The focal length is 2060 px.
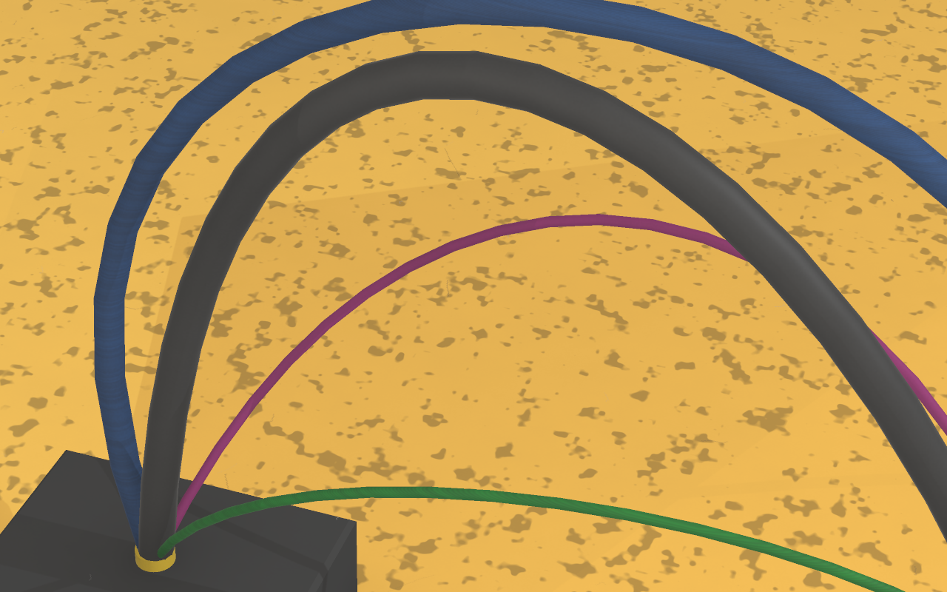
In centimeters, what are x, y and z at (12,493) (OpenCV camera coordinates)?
(-19.2, 8.2, 85.9)

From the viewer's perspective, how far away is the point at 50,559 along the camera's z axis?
0.75 meters

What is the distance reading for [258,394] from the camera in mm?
756

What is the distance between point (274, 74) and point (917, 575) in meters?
0.49

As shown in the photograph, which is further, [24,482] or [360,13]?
[24,482]

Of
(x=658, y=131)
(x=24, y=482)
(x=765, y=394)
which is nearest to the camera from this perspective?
(x=658, y=131)

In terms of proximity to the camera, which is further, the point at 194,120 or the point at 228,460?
the point at 228,460

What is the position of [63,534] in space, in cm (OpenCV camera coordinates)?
(-15.1, 8.8, 76.0)

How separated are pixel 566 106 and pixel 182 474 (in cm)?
38.3

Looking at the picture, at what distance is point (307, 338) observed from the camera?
0.75 metres

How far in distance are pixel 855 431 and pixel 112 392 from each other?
350 millimetres

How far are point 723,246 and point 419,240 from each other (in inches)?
14.80

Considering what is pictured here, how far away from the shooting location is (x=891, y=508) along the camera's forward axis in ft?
2.84

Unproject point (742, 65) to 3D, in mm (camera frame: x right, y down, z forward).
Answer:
(76, -65, 583)

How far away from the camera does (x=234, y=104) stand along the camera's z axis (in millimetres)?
1122

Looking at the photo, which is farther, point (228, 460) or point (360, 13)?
point (228, 460)

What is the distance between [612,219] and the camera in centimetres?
68.2

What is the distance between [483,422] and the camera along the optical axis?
0.91 metres

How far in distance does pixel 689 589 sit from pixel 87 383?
287 mm

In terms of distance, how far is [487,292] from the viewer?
3.232ft

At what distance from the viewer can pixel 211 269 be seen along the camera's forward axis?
64.3 cm

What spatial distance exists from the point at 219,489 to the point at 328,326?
84 millimetres

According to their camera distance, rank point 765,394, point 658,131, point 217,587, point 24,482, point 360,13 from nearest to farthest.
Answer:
point 658,131, point 360,13, point 217,587, point 24,482, point 765,394
